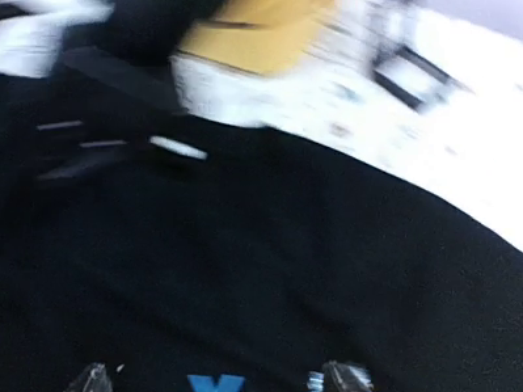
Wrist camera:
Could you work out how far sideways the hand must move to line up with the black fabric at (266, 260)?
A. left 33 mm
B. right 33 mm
B.

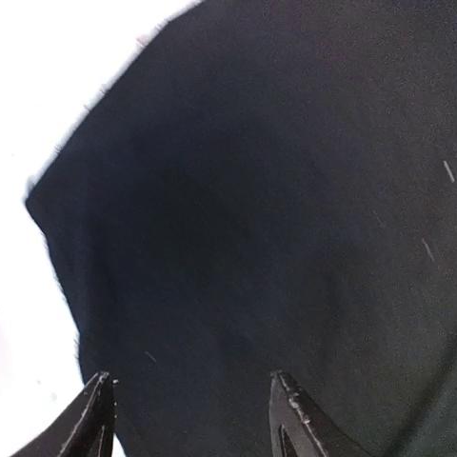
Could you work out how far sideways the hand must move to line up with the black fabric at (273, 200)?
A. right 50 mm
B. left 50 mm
A.

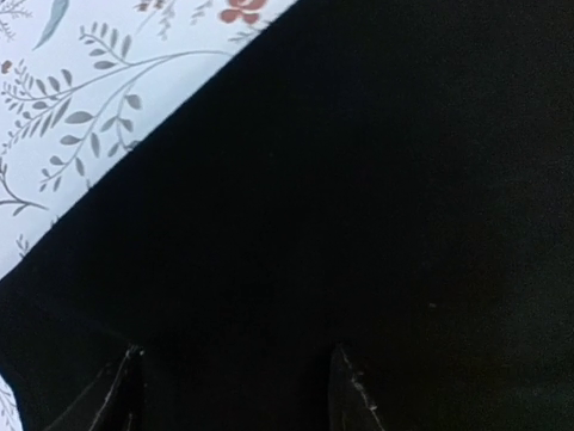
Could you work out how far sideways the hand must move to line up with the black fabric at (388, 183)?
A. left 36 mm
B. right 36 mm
B.

